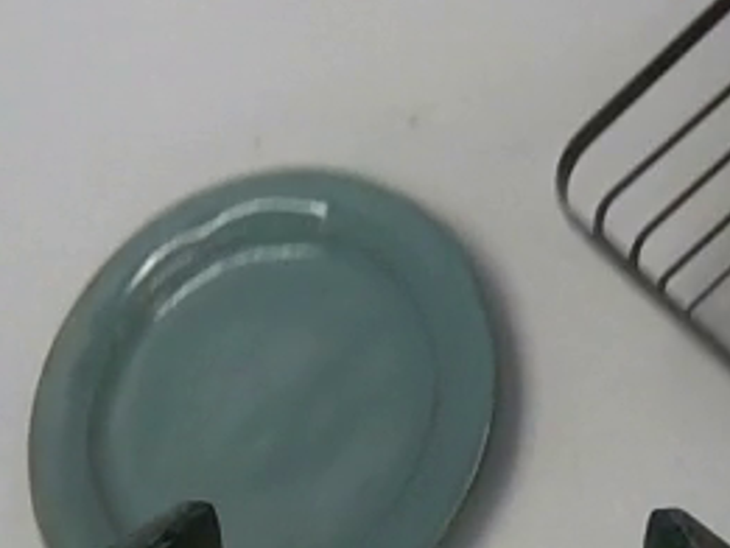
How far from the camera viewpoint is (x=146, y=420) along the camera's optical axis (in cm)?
49.9

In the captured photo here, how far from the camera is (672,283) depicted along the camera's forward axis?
0.44 m

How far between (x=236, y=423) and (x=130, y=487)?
5.6 centimetres

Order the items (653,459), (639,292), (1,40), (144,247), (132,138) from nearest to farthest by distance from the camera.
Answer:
(653,459), (639,292), (144,247), (132,138), (1,40)

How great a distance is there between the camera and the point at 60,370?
0.52 meters

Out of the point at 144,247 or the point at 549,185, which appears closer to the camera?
the point at 549,185

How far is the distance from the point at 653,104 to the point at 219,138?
0.21 metres

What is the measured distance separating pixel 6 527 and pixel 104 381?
0.272 ft

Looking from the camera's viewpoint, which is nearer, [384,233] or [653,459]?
[653,459]

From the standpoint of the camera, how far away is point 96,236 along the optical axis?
0.57 m

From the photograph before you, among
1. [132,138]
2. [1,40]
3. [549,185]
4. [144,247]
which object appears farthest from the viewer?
[1,40]

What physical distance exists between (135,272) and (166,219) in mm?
29

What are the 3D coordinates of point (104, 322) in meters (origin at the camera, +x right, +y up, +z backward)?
(-0.119, -0.024, -0.520)

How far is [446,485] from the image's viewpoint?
1.387 ft

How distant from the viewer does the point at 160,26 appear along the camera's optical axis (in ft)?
2.01

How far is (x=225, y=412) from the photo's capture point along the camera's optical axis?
48.5 cm

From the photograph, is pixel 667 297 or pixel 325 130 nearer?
pixel 667 297

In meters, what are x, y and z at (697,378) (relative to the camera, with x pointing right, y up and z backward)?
(0.130, -0.041, -0.418)

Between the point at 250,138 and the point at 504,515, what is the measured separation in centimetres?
23.6

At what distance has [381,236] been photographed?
0.48m

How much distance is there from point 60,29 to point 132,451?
0.27 m

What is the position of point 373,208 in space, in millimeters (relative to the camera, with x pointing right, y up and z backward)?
(4, 28, -488)

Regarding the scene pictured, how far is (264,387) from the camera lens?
18.99 inches
